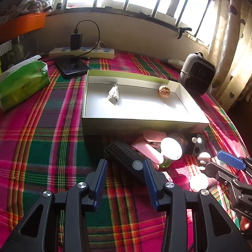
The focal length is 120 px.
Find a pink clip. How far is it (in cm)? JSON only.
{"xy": [148, 149], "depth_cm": 15.1}
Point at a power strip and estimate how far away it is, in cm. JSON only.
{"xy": [81, 51], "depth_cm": 33.8}
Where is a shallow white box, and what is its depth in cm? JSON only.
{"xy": [145, 124], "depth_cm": 16.8}
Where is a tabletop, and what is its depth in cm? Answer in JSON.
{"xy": [34, 153], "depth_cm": 13.1}
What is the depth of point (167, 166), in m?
0.164
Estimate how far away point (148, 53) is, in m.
0.514
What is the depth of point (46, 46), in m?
0.360
